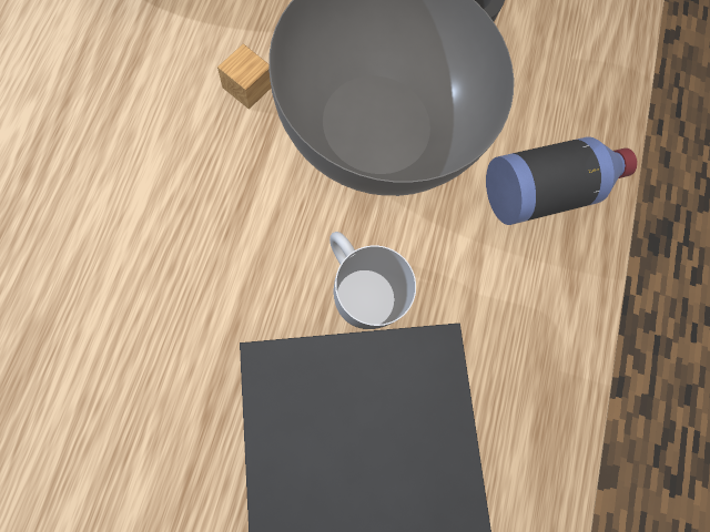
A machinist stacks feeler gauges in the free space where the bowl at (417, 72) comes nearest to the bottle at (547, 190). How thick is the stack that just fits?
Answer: 24 millimeters
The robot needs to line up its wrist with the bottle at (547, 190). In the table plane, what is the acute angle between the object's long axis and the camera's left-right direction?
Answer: 16°
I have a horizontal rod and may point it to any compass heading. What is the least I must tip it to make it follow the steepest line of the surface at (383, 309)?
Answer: 1°
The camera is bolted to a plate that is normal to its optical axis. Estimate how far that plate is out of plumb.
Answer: 75°
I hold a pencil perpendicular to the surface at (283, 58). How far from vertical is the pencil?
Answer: 73°
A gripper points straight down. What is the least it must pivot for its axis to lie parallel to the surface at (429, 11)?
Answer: 14°
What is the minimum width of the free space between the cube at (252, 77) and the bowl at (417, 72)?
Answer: 24 millimeters
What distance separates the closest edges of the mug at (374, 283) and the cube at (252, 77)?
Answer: 171 millimeters
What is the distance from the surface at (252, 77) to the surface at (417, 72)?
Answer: 178 millimeters
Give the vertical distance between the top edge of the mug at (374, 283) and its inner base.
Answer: 67 millimeters
